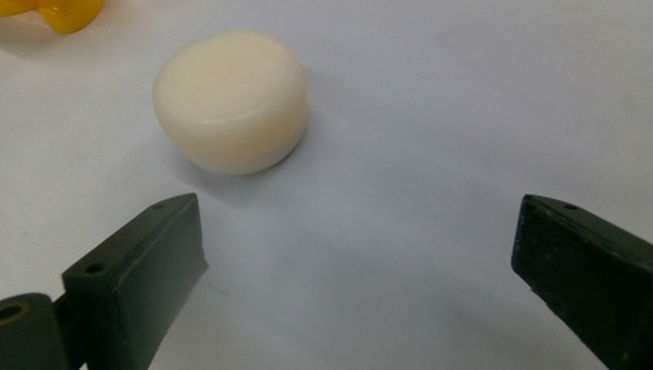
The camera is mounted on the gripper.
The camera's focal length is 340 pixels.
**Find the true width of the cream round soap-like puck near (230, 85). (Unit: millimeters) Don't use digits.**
Sixty-three millimetres

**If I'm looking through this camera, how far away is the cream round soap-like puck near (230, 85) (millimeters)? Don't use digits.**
One hundred thirty-seven millimetres

